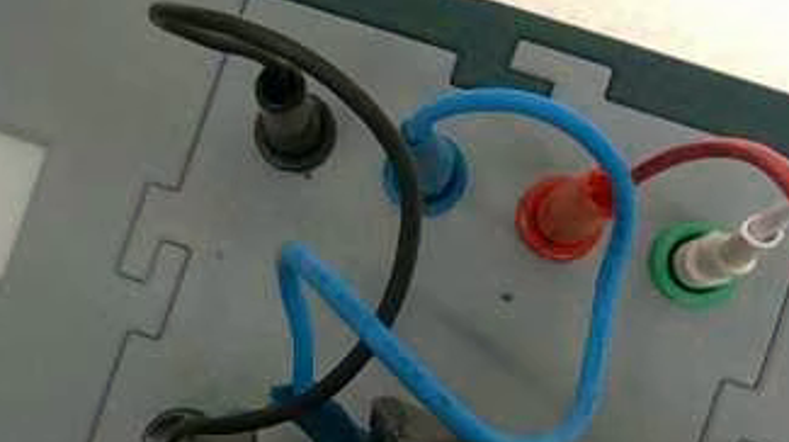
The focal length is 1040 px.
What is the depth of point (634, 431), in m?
0.17
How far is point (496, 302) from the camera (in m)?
0.17
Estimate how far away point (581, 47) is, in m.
0.17
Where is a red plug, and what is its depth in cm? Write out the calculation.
Position in the image: (566, 205)
Endpoints: (563, 176), (563, 261)
Apparent size = 261 - 176 = 85 px
Actual size ~ 1.4 cm
Distance from the camera = focal length * actual size / apparent size = 1040 * 1.4 / 85 = 17.1 cm
